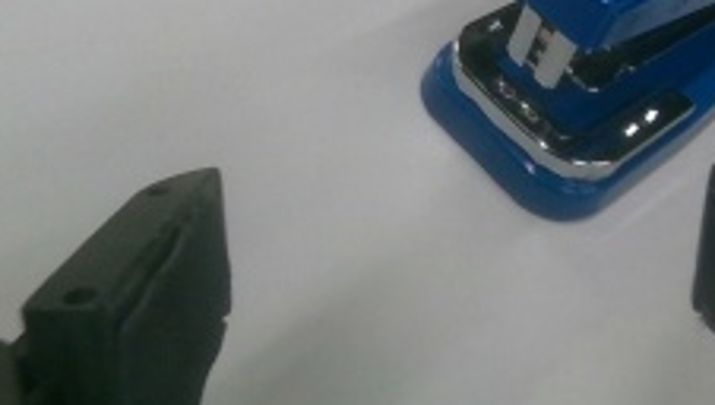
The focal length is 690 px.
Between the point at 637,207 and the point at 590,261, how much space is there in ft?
0.07

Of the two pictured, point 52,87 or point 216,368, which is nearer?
point 216,368

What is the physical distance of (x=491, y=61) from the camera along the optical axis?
0.17 metres

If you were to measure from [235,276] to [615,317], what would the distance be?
8.5 centimetres

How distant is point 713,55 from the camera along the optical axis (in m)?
0.19

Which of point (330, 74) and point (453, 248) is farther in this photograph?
point (330, 74)

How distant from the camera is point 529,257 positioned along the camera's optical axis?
6.27 inches

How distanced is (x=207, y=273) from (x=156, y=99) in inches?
3.72

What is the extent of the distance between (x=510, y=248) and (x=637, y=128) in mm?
44

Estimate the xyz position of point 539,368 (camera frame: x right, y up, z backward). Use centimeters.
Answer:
(3.9, -3.5, -14.5)

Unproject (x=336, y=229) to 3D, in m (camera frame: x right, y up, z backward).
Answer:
(-0.004, -0.006, -0.158)

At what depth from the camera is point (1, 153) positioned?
159 mm

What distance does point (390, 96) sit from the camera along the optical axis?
182 millimetres

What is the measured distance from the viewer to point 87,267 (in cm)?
7.3

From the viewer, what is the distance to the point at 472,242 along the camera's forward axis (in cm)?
16.0

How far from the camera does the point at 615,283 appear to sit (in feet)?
0.52

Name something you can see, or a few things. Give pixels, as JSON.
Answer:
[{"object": "stapler", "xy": [621, 42]}]

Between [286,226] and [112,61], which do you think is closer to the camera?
[286,226]
